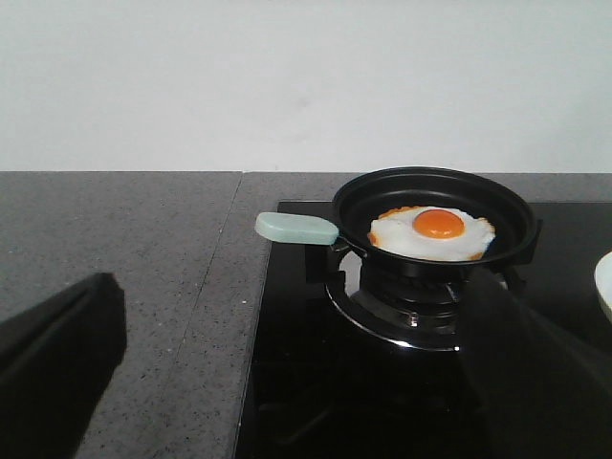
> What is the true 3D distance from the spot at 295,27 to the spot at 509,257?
~15.7 in.
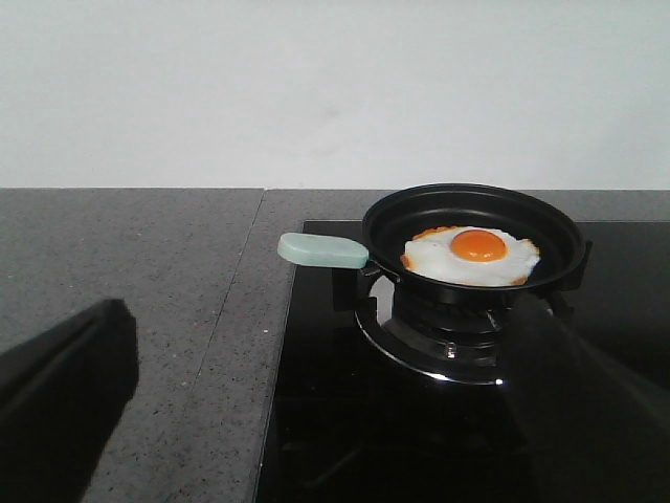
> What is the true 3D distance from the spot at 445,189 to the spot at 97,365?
~16.6 in.
